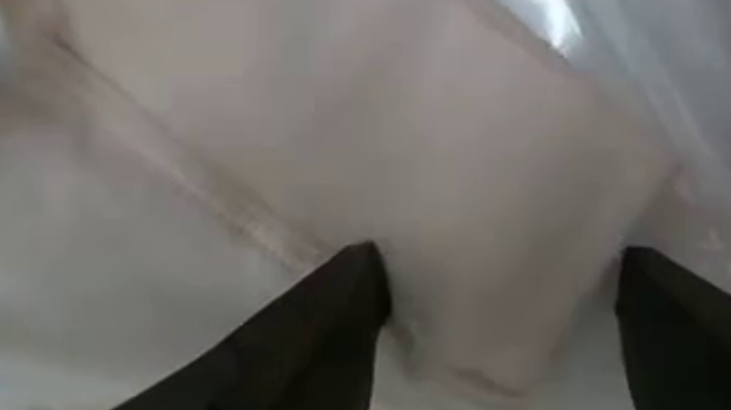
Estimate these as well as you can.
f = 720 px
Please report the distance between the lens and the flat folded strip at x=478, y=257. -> 10.4 centimetres
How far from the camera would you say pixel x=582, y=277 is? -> 10.1 centimetres
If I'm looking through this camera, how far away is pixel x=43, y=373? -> 12.2 centimetres
